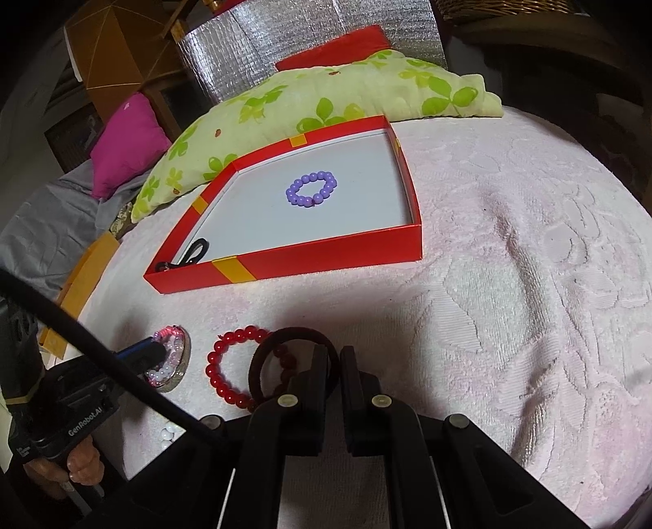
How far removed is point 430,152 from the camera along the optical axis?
256 millimetres

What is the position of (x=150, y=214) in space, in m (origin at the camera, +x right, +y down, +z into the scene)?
(-0.485, -0.195, 0.526)

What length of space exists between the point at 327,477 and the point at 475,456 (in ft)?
0.26

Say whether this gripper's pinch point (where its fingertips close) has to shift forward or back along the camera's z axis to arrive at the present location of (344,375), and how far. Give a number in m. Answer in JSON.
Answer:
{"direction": "back", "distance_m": 0.031}

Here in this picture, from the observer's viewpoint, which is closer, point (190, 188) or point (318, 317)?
point (318, 317)

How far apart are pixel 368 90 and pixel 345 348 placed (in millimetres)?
412

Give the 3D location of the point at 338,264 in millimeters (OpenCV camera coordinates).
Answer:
(5, -15, 169)

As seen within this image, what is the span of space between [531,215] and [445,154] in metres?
0.14

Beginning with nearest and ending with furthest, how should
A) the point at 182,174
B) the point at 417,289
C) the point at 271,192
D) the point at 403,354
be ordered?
the point at 403,354, the point at 417,289, the point at 271,192, the point at 182,174

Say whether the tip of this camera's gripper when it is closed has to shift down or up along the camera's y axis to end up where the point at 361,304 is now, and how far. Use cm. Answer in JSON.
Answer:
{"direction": "up", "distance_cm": 2.6}

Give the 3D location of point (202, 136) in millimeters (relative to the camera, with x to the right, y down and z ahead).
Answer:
(-275, -324, 416)

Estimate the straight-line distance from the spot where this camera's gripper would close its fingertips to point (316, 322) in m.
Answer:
0.03

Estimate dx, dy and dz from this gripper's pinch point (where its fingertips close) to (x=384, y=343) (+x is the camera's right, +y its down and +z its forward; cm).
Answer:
(2.8, -0.6, 0.2)

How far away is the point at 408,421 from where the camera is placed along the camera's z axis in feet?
0.23

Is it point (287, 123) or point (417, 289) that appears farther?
point (287, 123)

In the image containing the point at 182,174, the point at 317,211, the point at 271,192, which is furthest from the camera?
the point at 182,174

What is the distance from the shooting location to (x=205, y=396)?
0.14 metres

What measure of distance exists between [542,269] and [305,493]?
19.1 centimetres

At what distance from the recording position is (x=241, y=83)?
740 mm

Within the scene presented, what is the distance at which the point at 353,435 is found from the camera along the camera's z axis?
68 mm

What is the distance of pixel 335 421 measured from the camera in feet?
0.38

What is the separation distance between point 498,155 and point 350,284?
253 millimetres

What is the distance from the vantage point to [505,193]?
0.18 m

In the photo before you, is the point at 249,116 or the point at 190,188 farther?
the point at 190,188

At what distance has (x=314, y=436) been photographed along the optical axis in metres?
0.07

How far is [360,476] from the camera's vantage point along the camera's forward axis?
0.308 ft

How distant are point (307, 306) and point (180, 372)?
11.4 cm
